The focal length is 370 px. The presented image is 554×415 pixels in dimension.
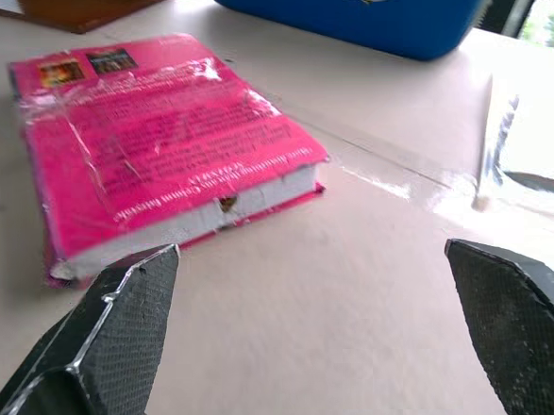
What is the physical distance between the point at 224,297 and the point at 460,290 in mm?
97

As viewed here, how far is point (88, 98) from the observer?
21.8 centimetres

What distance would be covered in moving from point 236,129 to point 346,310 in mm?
110

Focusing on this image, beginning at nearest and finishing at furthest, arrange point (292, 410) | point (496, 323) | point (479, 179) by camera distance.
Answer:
point (496, 323) → point (292, 410) → point (479, 179)

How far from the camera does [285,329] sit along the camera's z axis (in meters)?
0.151

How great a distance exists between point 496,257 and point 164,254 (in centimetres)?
7.7

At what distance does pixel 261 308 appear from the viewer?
15.7cm

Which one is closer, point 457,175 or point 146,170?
point 146,170

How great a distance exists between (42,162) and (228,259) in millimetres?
99

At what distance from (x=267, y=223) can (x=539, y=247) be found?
14.3 centimetres

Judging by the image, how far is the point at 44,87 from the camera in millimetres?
226

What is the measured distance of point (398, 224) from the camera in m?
0.200

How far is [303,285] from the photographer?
0.167 meters

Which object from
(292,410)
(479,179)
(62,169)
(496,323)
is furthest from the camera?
(479,179)

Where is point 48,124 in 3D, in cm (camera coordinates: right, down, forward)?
(-12.2, -4.5, 19.7)

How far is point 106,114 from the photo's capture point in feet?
0.676

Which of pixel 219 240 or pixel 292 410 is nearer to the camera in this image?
pixel 292 410

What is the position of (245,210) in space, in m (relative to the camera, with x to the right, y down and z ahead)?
(-0.015, 0.002, 0.183)

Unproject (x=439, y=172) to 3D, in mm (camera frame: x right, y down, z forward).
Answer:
(103, -22, 234)

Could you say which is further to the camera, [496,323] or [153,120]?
[153,120]

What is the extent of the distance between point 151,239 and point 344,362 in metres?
0.094

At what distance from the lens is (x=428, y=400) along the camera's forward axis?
0.434 feet

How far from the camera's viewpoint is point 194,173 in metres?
0.174
